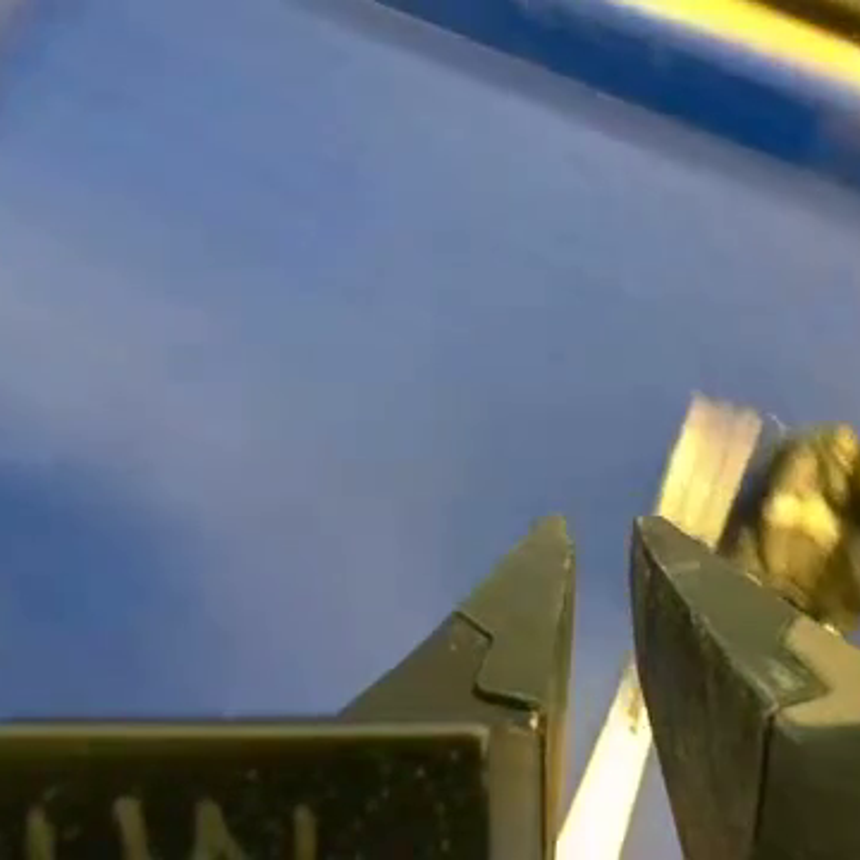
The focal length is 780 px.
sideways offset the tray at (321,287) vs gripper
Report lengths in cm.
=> Left: 9.6cm.
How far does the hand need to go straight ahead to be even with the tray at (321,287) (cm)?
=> 19.7cm.
